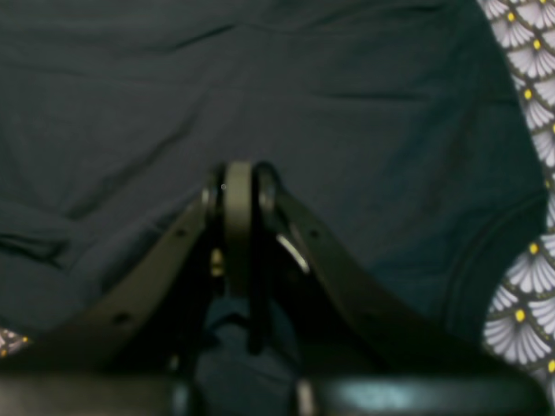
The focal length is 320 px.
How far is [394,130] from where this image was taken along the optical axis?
9.37 inches

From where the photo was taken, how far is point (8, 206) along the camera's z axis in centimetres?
29.0

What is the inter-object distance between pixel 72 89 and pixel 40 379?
0.37 m

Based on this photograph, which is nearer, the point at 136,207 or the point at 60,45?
the point at 136,207

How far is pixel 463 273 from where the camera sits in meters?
0.20

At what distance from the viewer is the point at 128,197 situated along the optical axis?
26.7 centimetres

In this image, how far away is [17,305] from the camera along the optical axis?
0.846 feet

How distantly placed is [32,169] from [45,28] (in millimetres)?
188

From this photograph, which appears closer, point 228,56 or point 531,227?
point 531,227

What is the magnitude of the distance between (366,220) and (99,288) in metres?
0.21

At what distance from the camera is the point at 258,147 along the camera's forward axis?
0.841 ft

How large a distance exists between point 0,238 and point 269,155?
10.65 inches

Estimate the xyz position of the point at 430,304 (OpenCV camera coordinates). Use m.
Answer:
(0.093, 0.059, 0.202)

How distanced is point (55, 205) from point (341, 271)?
307 millimetres

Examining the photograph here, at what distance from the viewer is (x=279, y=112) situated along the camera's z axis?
261 millimetres

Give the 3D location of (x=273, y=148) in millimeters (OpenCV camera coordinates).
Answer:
(-4, -47, 254)

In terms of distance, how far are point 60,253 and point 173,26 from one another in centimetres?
24.4

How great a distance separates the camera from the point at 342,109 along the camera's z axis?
0.824 feet

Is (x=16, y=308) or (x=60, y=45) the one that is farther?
(x=60, y=45)

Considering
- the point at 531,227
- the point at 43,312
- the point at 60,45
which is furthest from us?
the point at 60,45

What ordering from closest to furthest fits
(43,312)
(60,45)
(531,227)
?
(531,227) < (43,312) < (60,45)

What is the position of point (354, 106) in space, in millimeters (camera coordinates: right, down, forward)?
(58, -78, 250)

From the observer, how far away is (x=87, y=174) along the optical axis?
283 millimetres
